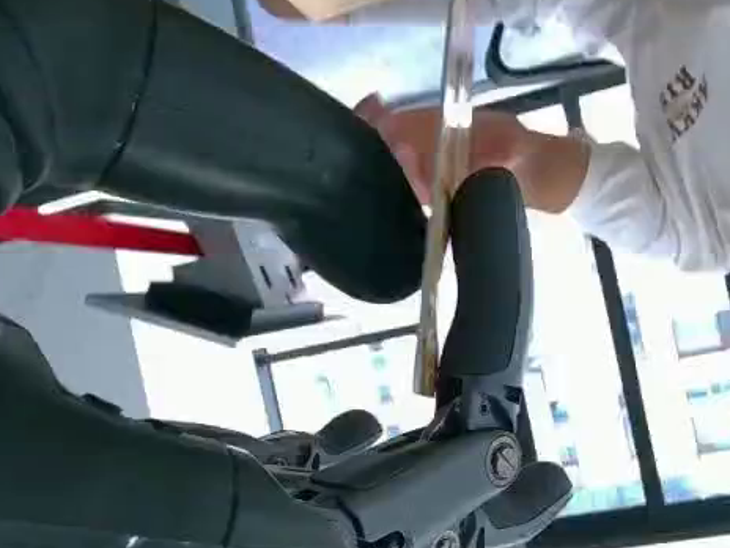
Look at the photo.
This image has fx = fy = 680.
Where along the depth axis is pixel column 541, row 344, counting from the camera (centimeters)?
339.1 cm
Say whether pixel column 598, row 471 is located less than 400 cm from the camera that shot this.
yes
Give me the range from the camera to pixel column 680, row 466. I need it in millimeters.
3036 mm
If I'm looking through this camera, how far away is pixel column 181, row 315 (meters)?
1.232 m
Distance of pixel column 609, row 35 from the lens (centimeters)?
84.9 cm
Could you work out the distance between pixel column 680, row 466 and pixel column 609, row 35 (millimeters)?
2774 mm
